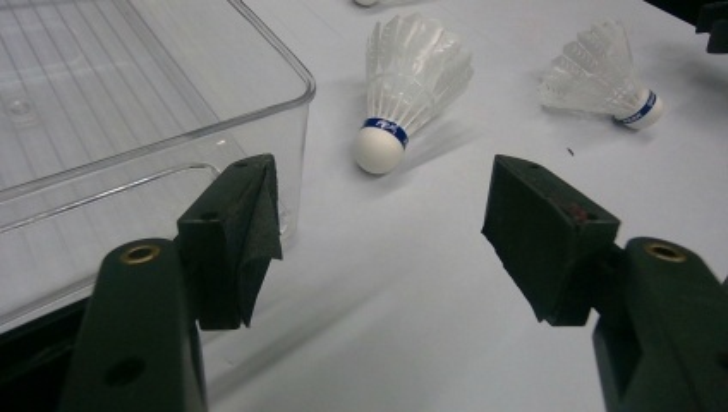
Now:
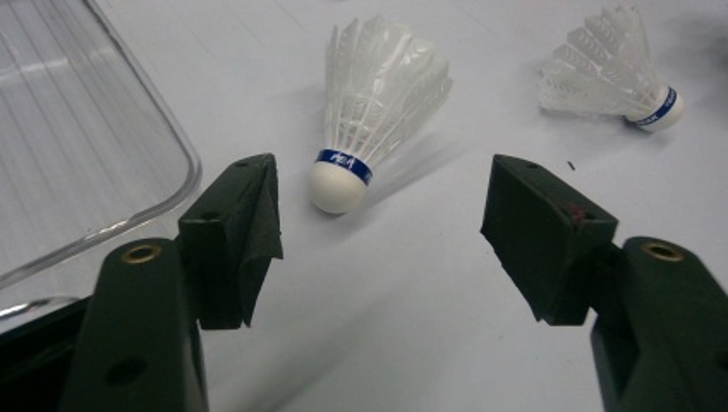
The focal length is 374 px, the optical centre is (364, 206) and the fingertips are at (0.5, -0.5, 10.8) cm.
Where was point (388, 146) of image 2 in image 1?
[421, 121]
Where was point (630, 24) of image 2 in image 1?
[616, 37]
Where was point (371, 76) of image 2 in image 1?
[411, 60]
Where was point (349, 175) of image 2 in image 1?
[392, 139]
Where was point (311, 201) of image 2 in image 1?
[356, 163]
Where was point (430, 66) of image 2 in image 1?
[457, 55]
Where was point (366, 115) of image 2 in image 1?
[405, 91]
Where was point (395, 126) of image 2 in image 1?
[428, 103]
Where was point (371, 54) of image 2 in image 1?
[410, 42]
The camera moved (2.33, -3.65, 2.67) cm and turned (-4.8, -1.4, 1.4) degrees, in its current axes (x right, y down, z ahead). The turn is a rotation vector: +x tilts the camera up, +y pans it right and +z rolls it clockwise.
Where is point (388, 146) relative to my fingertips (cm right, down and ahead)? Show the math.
Same point in image 1: (421, 121)
Lens distortion: small
Without the rotation = (421, 121) rotated by (4.8, 1.4, -1.4) degrees = (429, 85)
Disparity in y = 85 − 146 = -61 px
Pixels from centre = 85 − 206 = -121 px
Depth = (focal length × move down − pixels from centre × move ahead) ÷ disparity = (374 × (-3.65) − (-121) × 2.67) ÷ (-61) = (-1365.1 − (-323.07)) ÷ (-61) = -1042.03 ÷ (-61) = 17.1 cm
Right of the camera = (x − centre x) × depth ÷ focal length = (388 − 364) × 17.1 ÷ 374 = 1.1 cm
Down from the camera = (y − centre y) × depth ÷ focal length = (146 − 206) × 17.1 ÷ 374 = -2.7 cm
Offset = (right, down, depth) − fingertips = (1.1, -2.7, 17.1) − (0.5, -0.5, 10.8) = (0.6, -2.2, 6.3) cm
Between the fingers? no
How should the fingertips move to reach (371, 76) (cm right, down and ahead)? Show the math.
Same point in image 1: (411, 60)
Lens distortion: small
Without the rotation = (411, 60) rotated by (4.8, 1.4, -1.4) degrees = (418, 21)
Disparity in y = 21 − 76 = -55 px
Pixels from centre = 21 − 206 = -185 px
Depth = (focal length × move down − pixels from centre × move ahead) ÷ disparity = (374 × (-3.65) − (-185) × 2.67) ÷ (-55) = (-1365.1 − (-493.95)) ÷ (-55) = -871.15 ÷ (-55) = 15.8 cm
Right of the camera = (x − centre x) × depth ÷ focal length = (371 − 364) × 15.8 ÷ 374 = 0.3 cm
Down from the camera = (y − centre y) × depth ÷ focal length = (76 − 206) × 15.8 ÷ 374 = -5.5 cm
Offset = (right, down, depth) − fingertips = (0.3, -5.5, 15.8) − (0.5, -0.5, 10.8) = (-0.2, -5.0, 5.0) cm
Between the fingers? no
